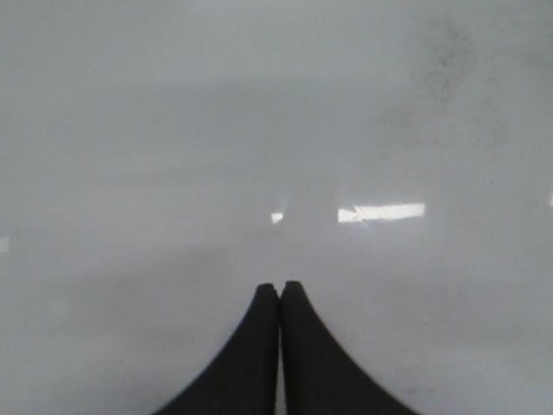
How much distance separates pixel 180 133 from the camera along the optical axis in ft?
0.580

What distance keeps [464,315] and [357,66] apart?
0.361 feet

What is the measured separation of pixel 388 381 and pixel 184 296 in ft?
0.305

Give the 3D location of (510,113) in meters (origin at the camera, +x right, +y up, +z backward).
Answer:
(0.091, 0.033, -0.168)

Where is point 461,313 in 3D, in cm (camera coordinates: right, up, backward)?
(7.4, -4.7, -17.4)

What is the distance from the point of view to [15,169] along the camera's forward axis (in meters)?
0.182

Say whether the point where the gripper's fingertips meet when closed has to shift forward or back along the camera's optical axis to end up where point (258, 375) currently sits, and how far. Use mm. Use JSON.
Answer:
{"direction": "back", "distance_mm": 46}

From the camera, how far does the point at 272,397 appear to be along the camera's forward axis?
6.6cm

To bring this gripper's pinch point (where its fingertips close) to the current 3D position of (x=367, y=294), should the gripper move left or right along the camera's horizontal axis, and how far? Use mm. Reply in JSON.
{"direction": "right", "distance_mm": 36}

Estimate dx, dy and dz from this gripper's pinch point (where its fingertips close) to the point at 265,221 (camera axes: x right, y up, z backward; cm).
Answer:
(-0.7, 2.2, -5.9)

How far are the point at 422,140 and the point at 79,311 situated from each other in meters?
0.161

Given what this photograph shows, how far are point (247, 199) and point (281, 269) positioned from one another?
3.3 cm

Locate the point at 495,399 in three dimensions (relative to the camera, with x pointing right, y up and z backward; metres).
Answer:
(0.089, -0.083, -0.176)

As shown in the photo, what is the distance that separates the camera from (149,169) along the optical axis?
178 mm

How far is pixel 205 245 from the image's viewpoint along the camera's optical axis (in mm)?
179

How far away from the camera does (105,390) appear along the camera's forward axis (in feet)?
0.611

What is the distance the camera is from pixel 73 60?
0.178 metres

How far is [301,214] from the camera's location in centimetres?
17.5

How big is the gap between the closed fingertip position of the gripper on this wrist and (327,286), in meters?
0.063

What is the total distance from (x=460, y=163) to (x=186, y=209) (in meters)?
0.113

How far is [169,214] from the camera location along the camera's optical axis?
17.9 centimetres

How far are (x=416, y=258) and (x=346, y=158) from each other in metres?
0.050
